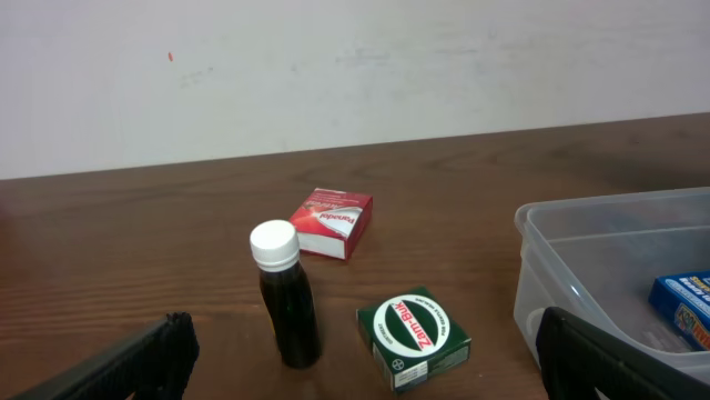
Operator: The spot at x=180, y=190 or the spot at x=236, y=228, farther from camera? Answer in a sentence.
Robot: As for the spot at x=180, y=190 and the spot at x=236, y=228, the farther away is the spot at x=180, y=190.
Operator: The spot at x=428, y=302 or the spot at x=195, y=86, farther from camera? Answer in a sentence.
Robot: As for the spot at x=428, y=302 and the spot at x=195, y=86, the farther away is the spot at x=195, y=86.
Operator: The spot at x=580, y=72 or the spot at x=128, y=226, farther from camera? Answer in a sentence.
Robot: As for the spot at x=580, y=72 and the spot at x=128, y=226, the farther away is the spot at x=580, y=72.
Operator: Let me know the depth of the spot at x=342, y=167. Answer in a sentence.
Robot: The estimated depth of the spot at x=342, y=167 from the camera is 55.2 cm.
